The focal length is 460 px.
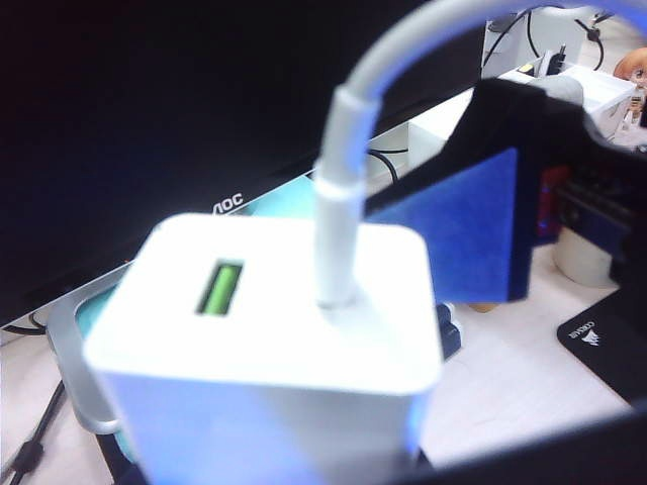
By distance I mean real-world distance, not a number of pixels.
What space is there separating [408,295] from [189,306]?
2.9 cm

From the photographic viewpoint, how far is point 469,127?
125mm

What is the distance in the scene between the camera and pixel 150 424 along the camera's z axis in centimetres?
6.2

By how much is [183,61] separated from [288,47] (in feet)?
0.226

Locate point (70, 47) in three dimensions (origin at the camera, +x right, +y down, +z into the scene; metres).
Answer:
(-0.123, -0.092, 0.216)

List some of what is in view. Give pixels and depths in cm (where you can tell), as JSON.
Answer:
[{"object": "white cable", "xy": [339, 201]}, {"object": "charger", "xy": [272, 334], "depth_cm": 5.6}]

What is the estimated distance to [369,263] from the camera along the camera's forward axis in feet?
0.217

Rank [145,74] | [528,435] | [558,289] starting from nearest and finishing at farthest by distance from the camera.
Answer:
1. [145,74]
2. [528,435]
3. [558,289]

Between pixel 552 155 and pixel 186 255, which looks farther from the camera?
pixel 552 155

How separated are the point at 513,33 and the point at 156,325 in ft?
2.096

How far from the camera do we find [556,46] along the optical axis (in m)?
0.571

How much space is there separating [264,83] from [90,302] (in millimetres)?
233

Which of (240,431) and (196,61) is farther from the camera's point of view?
(196,61)

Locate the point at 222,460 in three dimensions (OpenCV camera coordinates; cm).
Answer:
(-1.6, 3.2, 6.7)

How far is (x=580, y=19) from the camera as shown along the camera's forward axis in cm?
53.4

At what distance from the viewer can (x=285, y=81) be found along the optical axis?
0.979ft

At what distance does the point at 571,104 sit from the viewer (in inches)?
4.79

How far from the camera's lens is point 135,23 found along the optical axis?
22.8 centimetres
